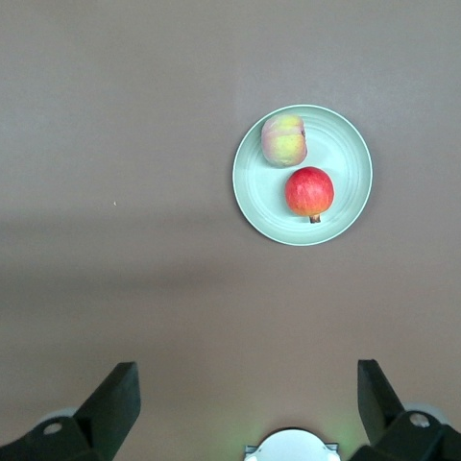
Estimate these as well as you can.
By how much should the gripper move forward to bring its tips level with the fruit at column 310, row 192 (m)? Round it.
0.40 meters.
camera image wise should i go up or down to be aiming at the fruit at column 310, row 192
Up.
Relative to the hand, does the fruit at column 310, row 192 fall on the left or right?
Right.
